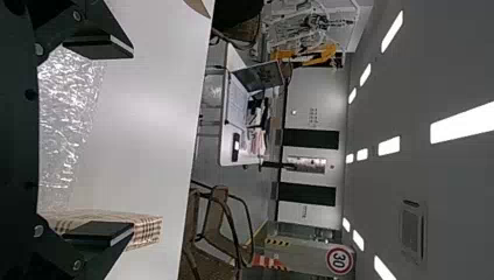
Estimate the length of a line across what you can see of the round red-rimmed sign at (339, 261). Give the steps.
True span ≈ 45.0 cm
Endpoints: (326, 261), (353, 261)
Apparent span = 353 - 326 = 27 px
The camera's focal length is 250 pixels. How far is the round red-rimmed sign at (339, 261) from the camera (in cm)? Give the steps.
Distance = focal length * true span / apparent span = 250 * 45.0 / 27 = 416.7 cm
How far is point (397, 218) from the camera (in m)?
4.305
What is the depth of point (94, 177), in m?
0.346
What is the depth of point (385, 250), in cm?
477.7
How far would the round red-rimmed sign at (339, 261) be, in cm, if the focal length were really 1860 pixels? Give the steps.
Distance = focal length * true span / apparent span = 1860 * 45.0 / 27 = 3100.0 cm
